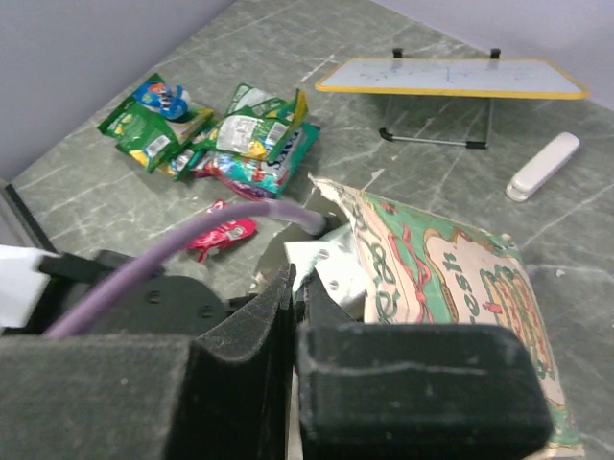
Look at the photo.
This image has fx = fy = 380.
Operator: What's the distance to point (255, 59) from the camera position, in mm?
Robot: about 691 mm
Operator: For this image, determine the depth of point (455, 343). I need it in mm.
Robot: about 38 mm
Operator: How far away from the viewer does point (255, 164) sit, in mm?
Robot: about 511 mm
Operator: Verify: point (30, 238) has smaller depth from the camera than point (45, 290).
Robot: no
